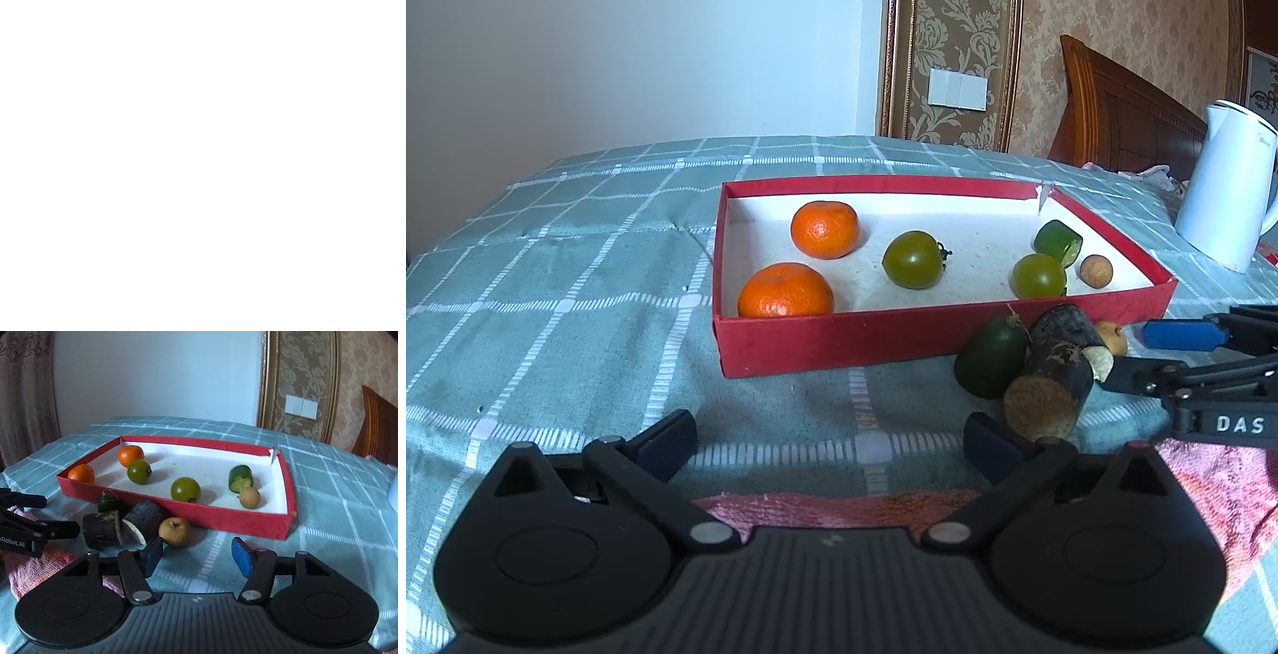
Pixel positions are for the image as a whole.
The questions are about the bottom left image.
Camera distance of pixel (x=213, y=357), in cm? 70.5 centimetres
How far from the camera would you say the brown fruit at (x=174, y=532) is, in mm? 159 millimetres
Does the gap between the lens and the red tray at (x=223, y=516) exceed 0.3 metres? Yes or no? no
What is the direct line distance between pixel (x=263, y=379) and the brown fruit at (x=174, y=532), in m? 0.794 metres
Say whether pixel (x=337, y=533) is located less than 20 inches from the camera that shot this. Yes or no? yes
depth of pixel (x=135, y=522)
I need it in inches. 6.1 inches
